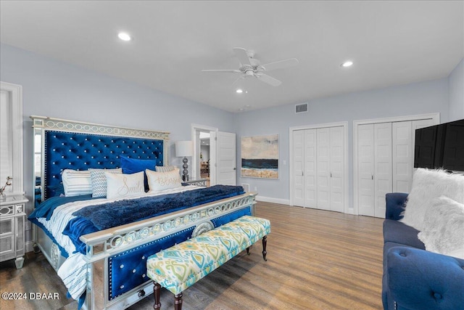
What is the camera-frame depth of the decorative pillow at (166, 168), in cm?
367.6
